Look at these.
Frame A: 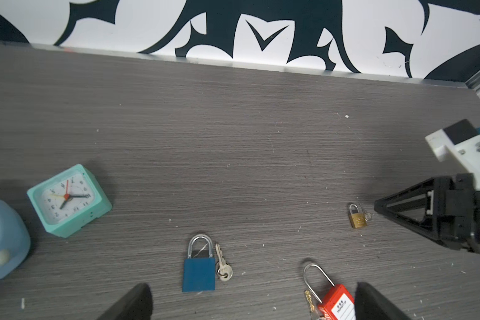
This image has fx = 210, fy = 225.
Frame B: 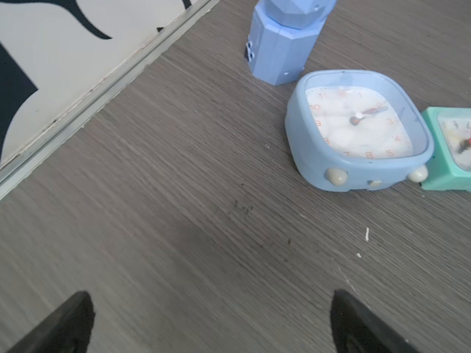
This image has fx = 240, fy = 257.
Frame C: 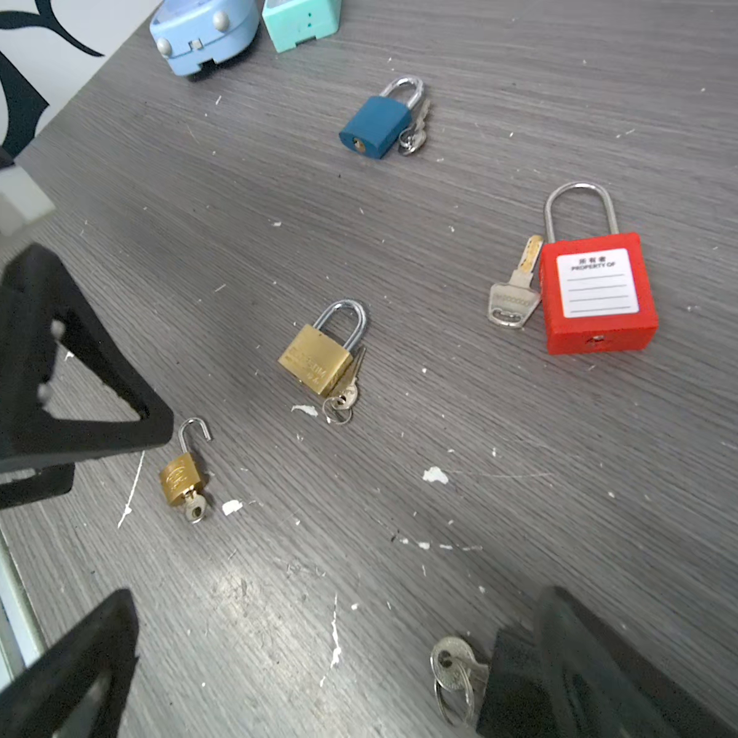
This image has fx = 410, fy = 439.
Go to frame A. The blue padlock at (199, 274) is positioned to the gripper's left.
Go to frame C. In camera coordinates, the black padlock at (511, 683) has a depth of 141 millimetres.
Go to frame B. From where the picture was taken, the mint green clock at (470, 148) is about 192 millimetres away.
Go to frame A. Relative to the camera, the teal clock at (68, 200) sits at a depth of 244 millimetres.
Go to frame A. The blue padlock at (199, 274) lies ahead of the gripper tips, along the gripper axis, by 113 millimetres.
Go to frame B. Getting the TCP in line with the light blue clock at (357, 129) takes 110 millimetres to the right and 31 millimetres up.
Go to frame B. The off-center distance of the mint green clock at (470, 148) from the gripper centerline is 208 millimetres to the right.
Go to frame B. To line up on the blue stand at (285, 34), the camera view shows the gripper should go up.
